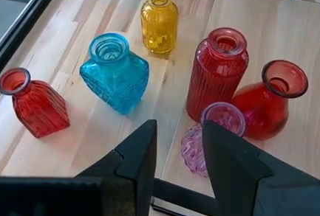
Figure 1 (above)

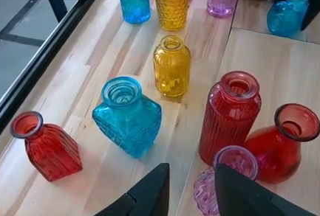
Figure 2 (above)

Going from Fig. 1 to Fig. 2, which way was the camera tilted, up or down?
Up

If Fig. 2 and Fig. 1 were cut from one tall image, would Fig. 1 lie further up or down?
Down

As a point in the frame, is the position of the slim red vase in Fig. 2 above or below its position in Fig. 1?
Below

